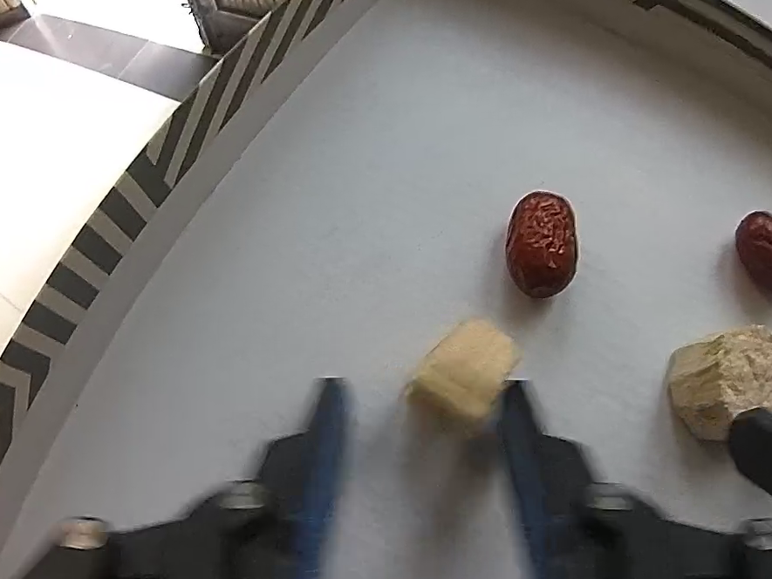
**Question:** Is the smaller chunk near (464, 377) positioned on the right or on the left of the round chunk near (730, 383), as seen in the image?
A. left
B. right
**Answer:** A.

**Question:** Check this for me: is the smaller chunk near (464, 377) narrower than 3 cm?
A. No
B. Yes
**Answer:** B.

